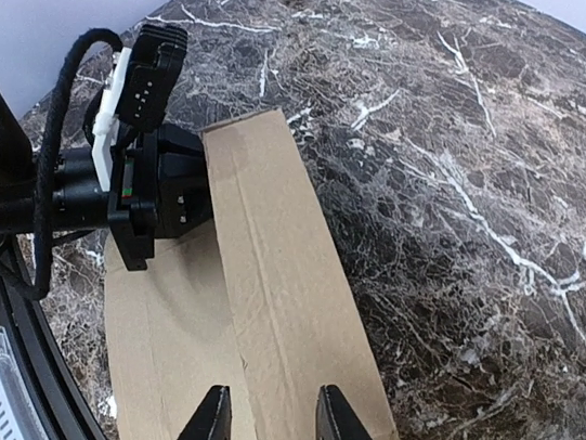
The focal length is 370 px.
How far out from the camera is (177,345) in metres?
0.264

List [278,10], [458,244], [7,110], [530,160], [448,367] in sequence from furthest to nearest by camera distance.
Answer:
[278,10], [530,160], [458,244], [448,367], [7,110]

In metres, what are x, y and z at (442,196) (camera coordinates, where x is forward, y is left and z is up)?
(0.286, -0.122, 0.019)

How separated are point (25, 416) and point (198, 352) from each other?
197mm

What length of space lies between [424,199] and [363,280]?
0.275 feet

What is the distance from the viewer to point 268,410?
12.0cm

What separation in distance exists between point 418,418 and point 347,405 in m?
0.173

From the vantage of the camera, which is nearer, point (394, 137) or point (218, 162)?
point (218, 162)

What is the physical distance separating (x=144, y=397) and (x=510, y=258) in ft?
0.982

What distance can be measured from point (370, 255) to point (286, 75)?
0.229 metres

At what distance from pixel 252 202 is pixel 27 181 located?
141 millimetres

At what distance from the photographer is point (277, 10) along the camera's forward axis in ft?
1.538

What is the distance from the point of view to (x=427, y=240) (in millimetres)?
272

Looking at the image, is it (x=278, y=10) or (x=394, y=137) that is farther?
(x=278, y=10)

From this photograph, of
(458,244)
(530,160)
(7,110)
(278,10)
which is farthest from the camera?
(278,10)

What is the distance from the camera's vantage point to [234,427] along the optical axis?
0.224 m

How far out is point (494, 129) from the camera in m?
0.307

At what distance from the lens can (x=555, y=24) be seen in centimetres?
36.8

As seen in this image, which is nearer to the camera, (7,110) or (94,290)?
(7,110)

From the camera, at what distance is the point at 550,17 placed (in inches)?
14.82

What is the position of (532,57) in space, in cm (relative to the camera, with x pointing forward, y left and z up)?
(34.3, -28.2, 18.6)

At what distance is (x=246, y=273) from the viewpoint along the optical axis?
0.151 metres

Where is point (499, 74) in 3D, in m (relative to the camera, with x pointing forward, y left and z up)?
(0.340, -0.227, 0.156)
